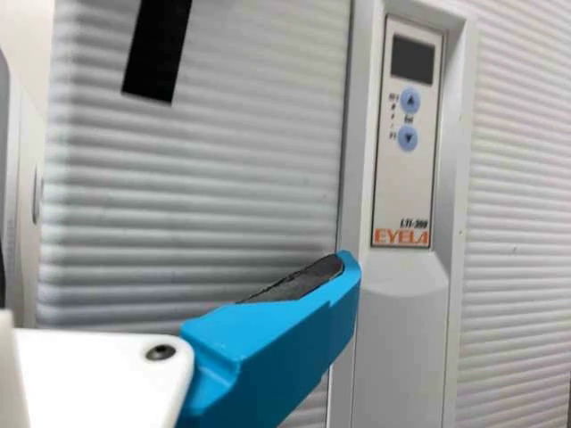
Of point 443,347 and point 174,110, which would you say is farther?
point 443,347

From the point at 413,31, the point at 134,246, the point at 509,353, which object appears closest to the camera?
the point at 134,246

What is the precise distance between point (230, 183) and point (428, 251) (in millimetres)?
122

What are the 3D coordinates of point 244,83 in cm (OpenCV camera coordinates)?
(-1.8, -5.8, 18.0)

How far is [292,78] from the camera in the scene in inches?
7.40

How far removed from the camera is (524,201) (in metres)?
0.259

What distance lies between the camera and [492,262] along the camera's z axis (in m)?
0.248

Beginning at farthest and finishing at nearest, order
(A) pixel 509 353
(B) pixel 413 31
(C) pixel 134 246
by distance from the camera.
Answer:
(A) pixel 509 353
(B) pixel 413 31
(C) pixel 134 246

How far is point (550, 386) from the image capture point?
28.1 centimetres

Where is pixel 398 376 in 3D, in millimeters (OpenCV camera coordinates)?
(61, 88, 216)

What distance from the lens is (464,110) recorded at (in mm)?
230

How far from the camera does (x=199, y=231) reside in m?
0.174

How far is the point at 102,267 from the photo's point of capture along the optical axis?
0.527 ft

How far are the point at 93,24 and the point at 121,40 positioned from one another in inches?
0.44

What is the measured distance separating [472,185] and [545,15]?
0.425 ft

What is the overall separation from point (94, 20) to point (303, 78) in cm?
9.0

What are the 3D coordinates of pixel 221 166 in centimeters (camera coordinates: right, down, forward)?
(-2.8, -2.1, 17.7)

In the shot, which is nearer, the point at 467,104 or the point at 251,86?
the point at 251,86

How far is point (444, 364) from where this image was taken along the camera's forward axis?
9.07 inches

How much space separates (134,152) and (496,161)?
20.7 centimetres

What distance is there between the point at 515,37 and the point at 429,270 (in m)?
0.155

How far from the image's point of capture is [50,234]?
0.155 meters

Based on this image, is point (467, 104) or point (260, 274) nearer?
point (260, 274)
